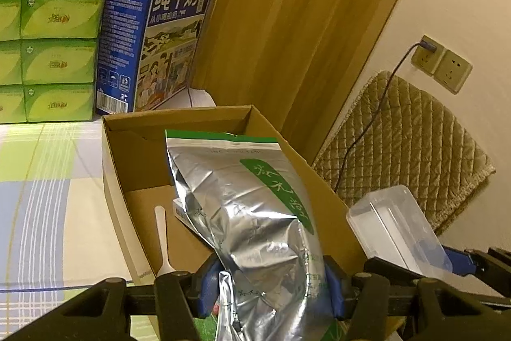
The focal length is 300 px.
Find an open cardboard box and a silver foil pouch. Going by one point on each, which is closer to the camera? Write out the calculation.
Open cardboard box: at (116, 189), depth ≈ 24.7 cm
Silver foil pouch: at (255, 230), depth ≈ 13.3 cm
Comparison: 13.3 < 24.7
Closer: silver foil pouch
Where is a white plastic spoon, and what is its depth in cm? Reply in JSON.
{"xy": [163, 242], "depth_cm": 35.5}
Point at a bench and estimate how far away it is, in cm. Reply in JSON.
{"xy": [27, 213], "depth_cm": 29.8}
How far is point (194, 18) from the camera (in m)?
0.511
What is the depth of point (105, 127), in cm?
28.0
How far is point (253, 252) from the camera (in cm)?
13.1
